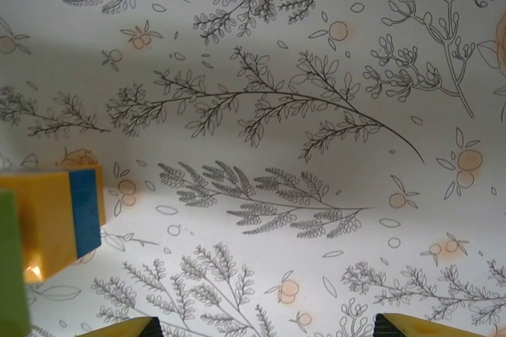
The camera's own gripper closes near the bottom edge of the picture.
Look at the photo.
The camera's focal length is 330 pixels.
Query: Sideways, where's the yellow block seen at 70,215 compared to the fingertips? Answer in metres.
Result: left 0.081 metres
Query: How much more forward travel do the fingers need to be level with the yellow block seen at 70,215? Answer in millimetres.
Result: 52 millimetres
